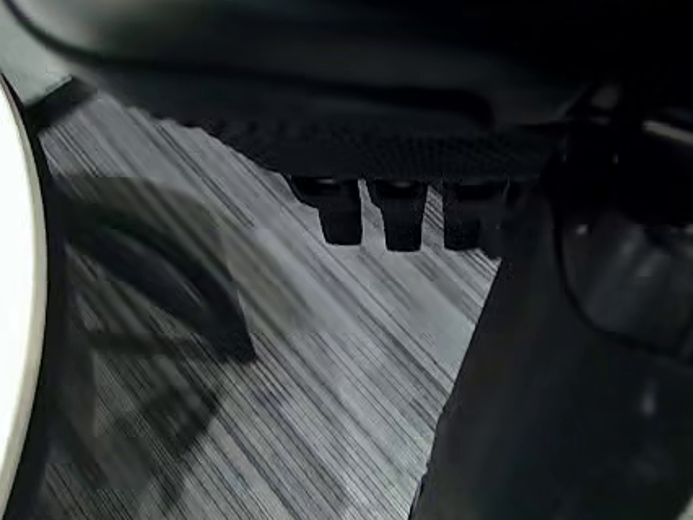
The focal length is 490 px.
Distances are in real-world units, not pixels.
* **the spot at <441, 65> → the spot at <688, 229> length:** 0.03 m
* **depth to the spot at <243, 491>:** 0.61 m
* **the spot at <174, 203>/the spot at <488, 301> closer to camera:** the spot at <488, 301>
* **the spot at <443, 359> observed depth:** 0.65 m
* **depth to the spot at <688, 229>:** 0.04 m
